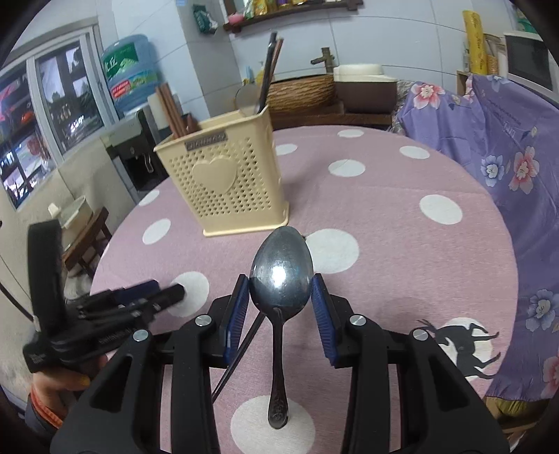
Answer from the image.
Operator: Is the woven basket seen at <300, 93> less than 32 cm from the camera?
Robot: no
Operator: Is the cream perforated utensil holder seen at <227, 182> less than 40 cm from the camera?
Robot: yes
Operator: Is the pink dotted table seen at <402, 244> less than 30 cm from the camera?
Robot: yes
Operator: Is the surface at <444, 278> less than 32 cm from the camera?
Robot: yes
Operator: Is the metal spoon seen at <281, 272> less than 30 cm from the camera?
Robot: yes
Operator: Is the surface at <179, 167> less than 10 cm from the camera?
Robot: no
